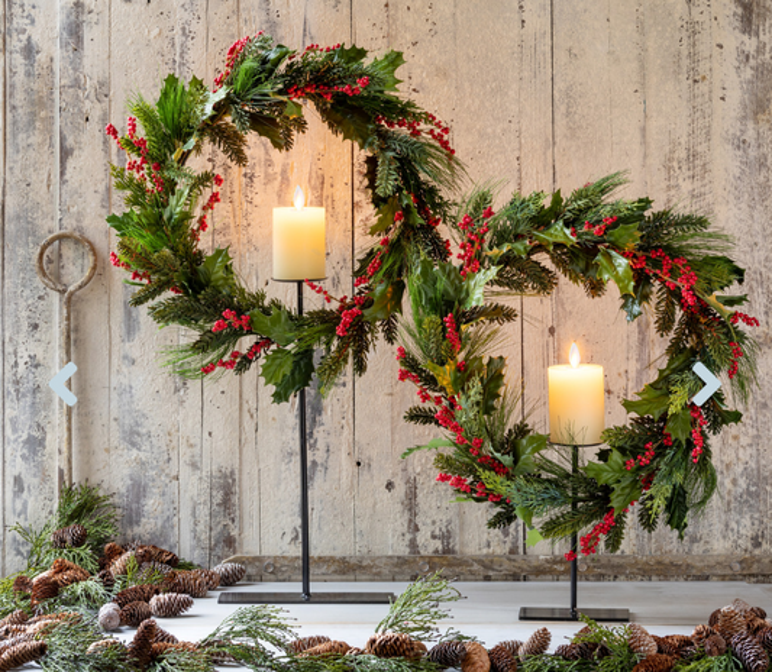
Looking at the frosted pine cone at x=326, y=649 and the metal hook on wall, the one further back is the metal hook on wall.
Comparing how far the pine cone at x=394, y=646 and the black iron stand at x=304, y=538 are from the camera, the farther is the black iron stand.
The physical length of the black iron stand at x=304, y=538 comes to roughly 0.5 metres.
